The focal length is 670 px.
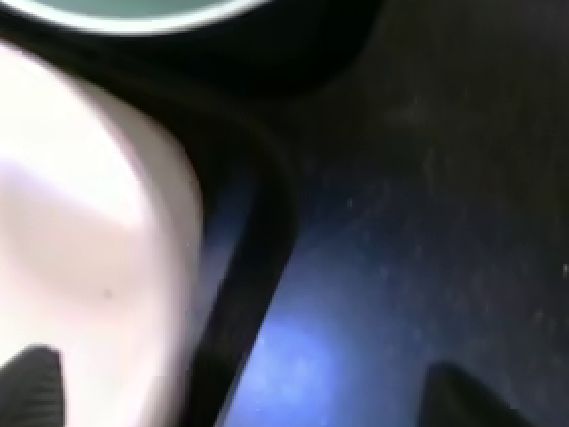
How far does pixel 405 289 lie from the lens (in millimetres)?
166

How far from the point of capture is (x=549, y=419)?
6.75 inches

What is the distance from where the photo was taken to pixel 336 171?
159mm

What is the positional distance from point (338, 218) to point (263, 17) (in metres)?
0.051

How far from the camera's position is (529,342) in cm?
16.7

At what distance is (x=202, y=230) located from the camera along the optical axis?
0.533ft

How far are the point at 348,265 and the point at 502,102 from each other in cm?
5.2

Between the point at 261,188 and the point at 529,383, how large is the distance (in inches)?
3.20

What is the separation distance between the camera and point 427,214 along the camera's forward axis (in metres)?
0.160

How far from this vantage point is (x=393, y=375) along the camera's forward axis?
6.68 inches

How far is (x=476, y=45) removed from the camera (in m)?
0.152

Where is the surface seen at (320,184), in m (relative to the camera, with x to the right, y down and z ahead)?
(0.008, -0.007, 0.159)

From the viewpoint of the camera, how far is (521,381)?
16.9 centimetres

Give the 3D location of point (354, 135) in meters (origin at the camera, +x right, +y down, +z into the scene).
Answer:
(0.016, -0.019, 0.157)

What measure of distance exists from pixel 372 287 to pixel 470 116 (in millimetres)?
47

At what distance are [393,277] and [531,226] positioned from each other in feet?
0.113

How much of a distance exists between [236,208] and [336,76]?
0.130 ft

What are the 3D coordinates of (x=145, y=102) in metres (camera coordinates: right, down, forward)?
(-0.034, -0.027, 0.158)
